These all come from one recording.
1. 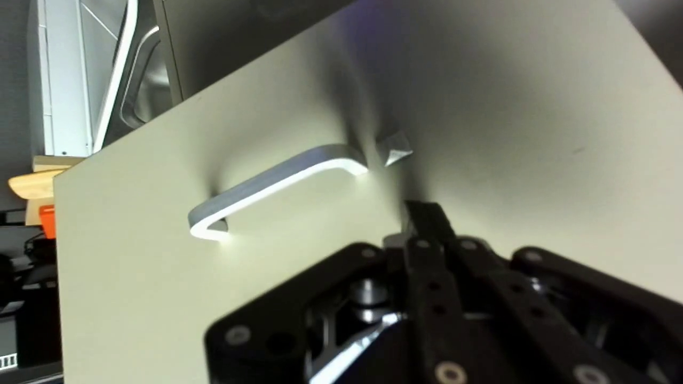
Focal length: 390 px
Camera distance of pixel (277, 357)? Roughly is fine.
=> It's 9 centimeters away.
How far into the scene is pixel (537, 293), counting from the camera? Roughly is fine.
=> 10 centimeters or so.
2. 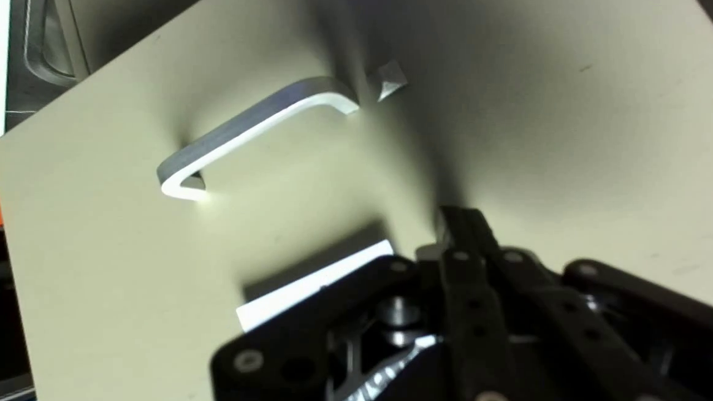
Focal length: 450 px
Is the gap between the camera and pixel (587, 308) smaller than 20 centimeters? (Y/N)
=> Y
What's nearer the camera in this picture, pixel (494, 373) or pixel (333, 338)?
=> Pixel (494, 373) is the nearer one.
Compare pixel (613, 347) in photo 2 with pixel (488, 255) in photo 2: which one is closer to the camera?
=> pixel (613, 347) in photo 2
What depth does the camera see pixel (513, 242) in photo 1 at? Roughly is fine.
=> I'd estimate 17 centimeters.
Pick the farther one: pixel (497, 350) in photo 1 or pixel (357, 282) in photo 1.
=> Pixel (357, 282) in photo 1 is further away.
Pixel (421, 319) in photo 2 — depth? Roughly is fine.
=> It's about 12 centimeters away.
